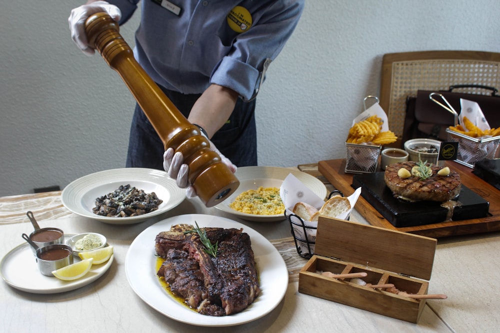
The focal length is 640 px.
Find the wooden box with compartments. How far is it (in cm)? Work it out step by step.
Location: (370, 268)
Edge pixels: (311, 256), (445, 296)
Size in pixels = √((445 − 311)² + (296 − 256)²) = 140 px
Physical size ≈ 24.5 cm
Distance = focal length × physical size ÷ size in pixels = 640 × 24.5 ÷ 140 = 112.0 cm
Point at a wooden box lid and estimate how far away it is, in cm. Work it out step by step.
Location: (375, 247)
Edge pixels: (316, 234), (433, 260)
Size in pixels = √((433 − 316)² + (260 − 234)²) = 120 px
Physical size ≈ 21.3 cm
Distance = focal length × physical size ÷ size in pixels = 640 × 21.3 ÷ 120 = 113.6 cm
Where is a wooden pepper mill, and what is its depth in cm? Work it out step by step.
Location: (163, 113)
Edge pixels: (89, 17), (226, 196)
Size in pixels = √((226 − 89)² + (196 − 17)²) = 225 px
Physical size ≈ 38.9 cm
Distance = focal length × physical size ÷ size in pixels = 640 × 38.9 ÷ 225 = 110.6 cm
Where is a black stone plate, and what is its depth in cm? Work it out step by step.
Location: (416, 209)
Edge pixels: (351, 185), (486, 215)
Size in pixels = √((486 − 351)² + (215 − 185)²) = 138 px
Physical size ≈ 29.2 cm
Distance = focal length × physical size ÷ size in pixels = 640 × 29.2 ÷ 138 = 135.4 cm
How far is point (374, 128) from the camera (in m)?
1.58
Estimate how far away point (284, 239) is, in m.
1.31
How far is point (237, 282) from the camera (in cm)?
109.9
